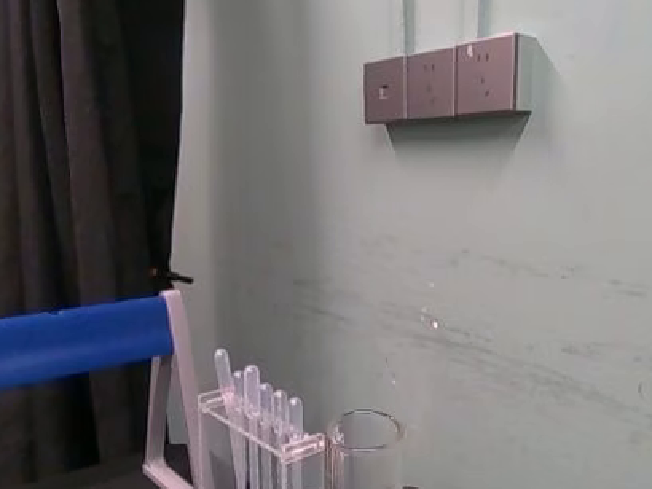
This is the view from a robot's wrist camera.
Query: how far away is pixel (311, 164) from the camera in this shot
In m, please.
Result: Its depth is about 1.117 metres.
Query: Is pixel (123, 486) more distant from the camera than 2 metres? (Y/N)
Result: N
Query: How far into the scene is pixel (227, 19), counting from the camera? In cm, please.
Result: That's 130.6 centimetres.
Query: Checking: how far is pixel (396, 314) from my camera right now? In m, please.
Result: Pixel (396, 314) sits about 0.969 metres away.
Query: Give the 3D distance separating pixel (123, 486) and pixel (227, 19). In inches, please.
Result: ~36.3 inches
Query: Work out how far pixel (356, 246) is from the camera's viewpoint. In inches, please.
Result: It's roughly 40.8 inches from the lens.
